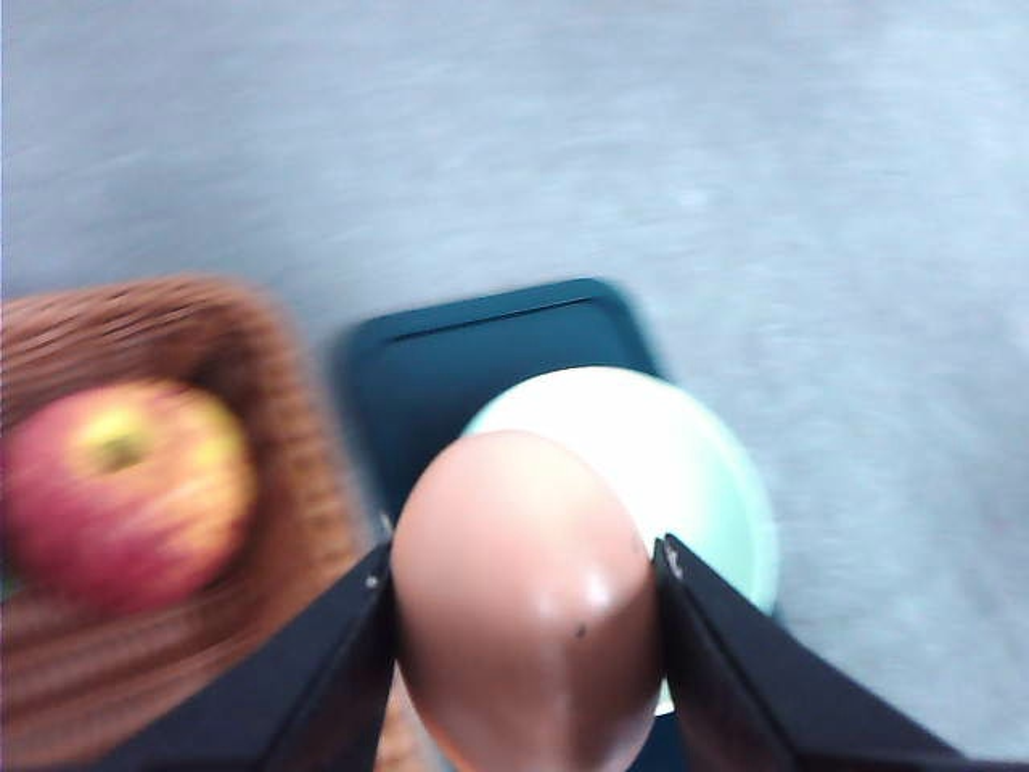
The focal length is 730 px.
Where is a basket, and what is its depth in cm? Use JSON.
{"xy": [87, 679], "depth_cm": 25.6}
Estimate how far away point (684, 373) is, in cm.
41.3
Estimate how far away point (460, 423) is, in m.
0.35
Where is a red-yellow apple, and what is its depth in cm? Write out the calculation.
Position in the image: (131, 483)
Endpoints: (130, 383), (130, 610)
Size in pixels = 610 − 383 = 227 px
Actual size ≈ 7.4 cm
Depth = focal length × actual size ÷ size in pixels = 730 × 7.4 ÷ 227 = 23.8 cm
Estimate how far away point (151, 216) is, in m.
0.35
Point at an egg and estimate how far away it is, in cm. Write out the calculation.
Position in the image: (526, 594)
Endpoints: (397, 613), (655, 594)
Size in pixels = √((655 − 397)² + (613 − 594)²) = 259 px
Actual size ≈ 3.8 cm
Depth = focal length × actual size ÷ size in pixels = 730 × 3.8 ÷ 259 = 10.7 cm
